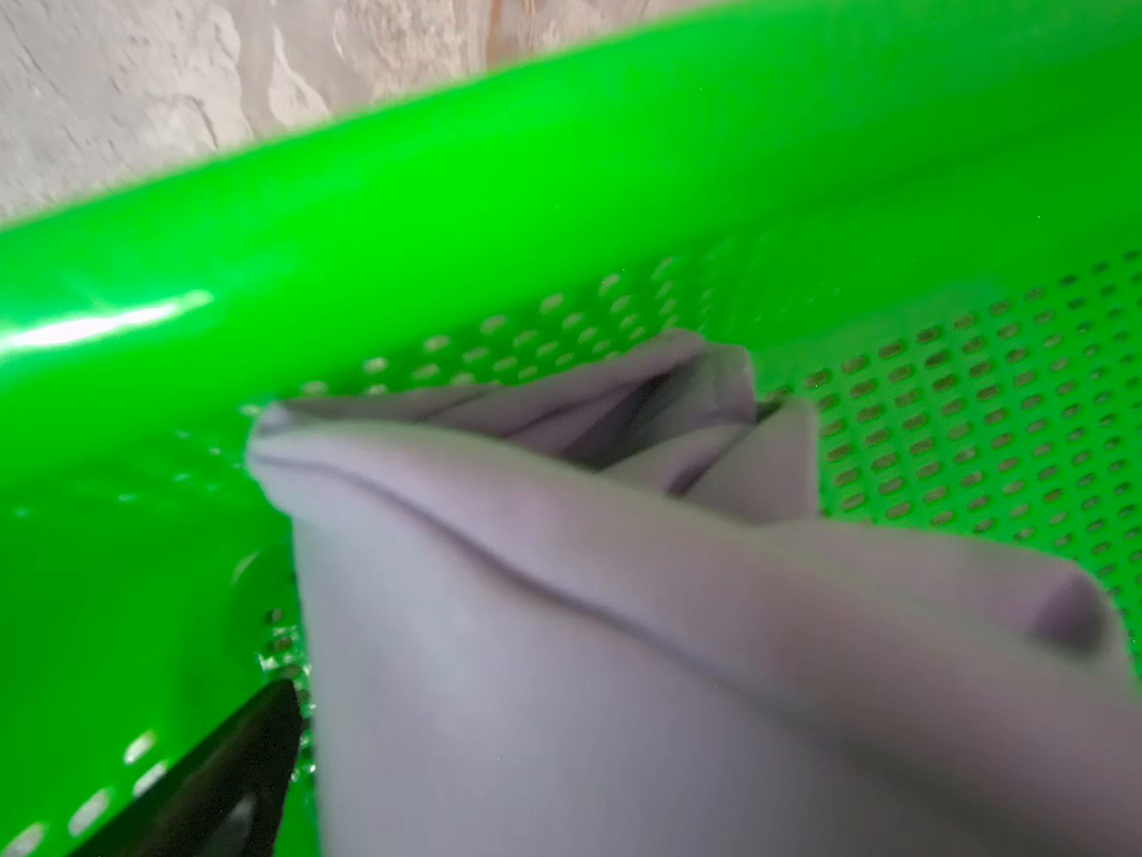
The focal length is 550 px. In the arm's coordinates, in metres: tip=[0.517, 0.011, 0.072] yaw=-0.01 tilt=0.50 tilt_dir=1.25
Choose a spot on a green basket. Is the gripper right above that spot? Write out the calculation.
Green basket: at (1089, 357)
Going straight down, the gripper lands at: (532, 605)
Gap right in the picture ≈ 0.166 m
Gap up in the picture ≈ 0.064 m
Picture right, in the arm's axes = (cos(yaw), sin(yaw)) = (cos(-0.01), sin(-0.01)) = (1.000, -0.010)
Picture up, in the arm's axes = (-sin(yaw), cos(yaw)) = (0.010, 1.000)
Move = gap right * picture right + gap up * picture up = 0.166 * (1.000, -0.010) + 0.064 * (0.010, 1.000) = (0.167, 0.062) m
Target = tip + move = (0.517, 0.011) + (0.167, 0.062) = (0.684, 0.073) m
Length of the move = sqrt(0.167^2 + 0.062^2) = 0.178 m
Lined up (within 0.02 m)? 0.178 >= 0.02, so no
